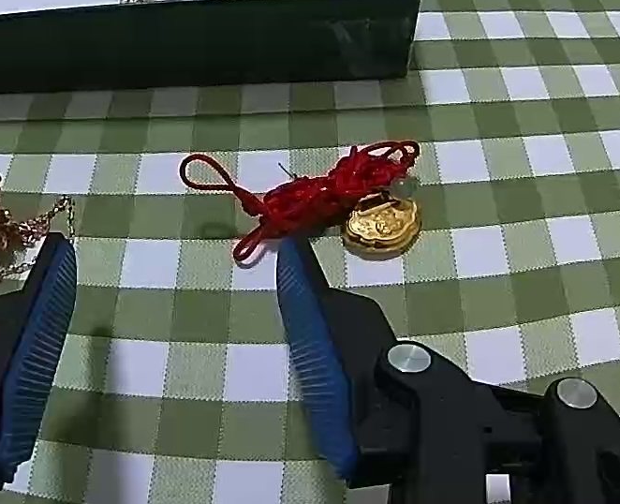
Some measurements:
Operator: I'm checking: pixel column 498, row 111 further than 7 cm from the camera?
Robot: Yes.
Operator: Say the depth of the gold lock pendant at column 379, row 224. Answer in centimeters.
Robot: About 14.8 cm.
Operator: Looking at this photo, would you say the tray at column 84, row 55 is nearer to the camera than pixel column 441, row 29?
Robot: Yes.
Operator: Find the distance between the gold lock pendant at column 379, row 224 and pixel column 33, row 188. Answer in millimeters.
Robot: About 100 mm.
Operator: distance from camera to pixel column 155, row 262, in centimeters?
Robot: About 14.7 cm.
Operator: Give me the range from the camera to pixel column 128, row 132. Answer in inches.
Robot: About 6.6 in.
